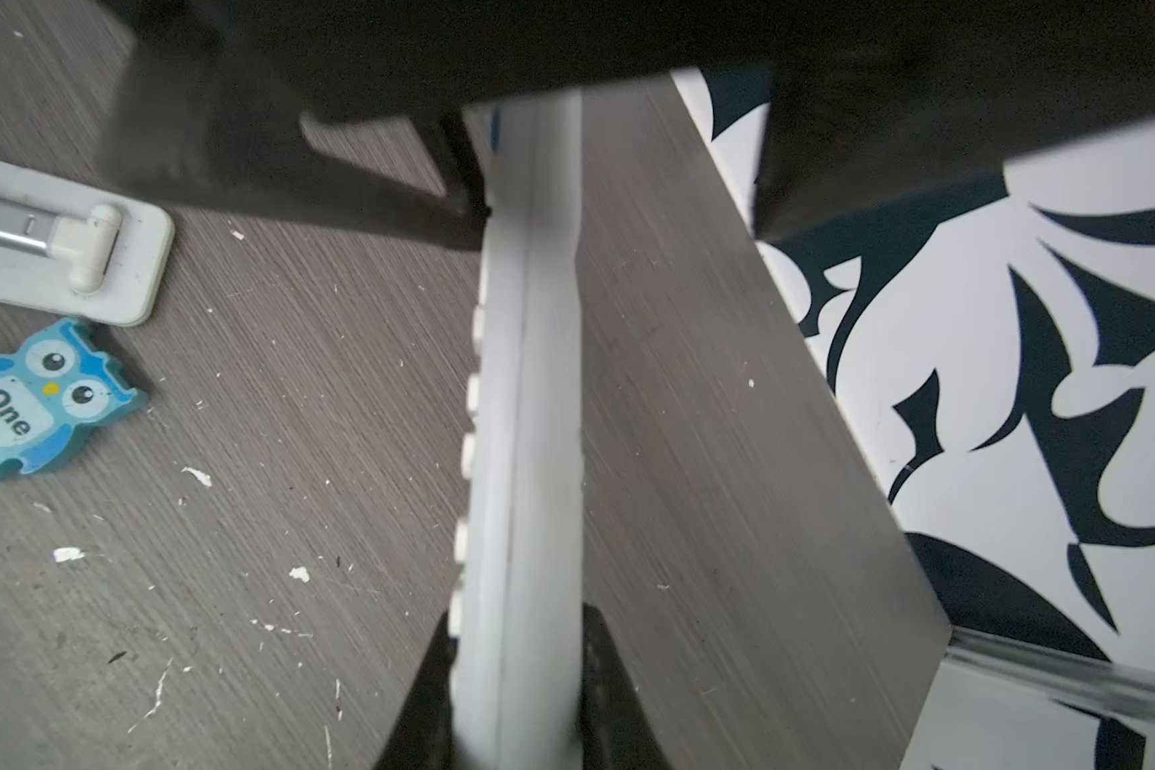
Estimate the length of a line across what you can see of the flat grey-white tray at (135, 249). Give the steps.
True size ≈ 6.7 cm
Edges: (15, 305), (44, 173)
Size in the image = √((44 - 15)² + (305 - 173)²) = 135 px
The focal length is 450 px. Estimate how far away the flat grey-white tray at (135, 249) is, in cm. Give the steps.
Depth = focal length × true size / size in the image = 450 × 6.7 / 135 = 22.3 cm
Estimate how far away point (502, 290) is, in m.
0.080
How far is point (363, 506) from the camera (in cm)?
28.0
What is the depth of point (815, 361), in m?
0.537
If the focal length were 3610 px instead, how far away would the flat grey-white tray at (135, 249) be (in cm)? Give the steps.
Depth = focal length × true size / size in the image = 3610 × 6.7 / 135 = 179.2 cm
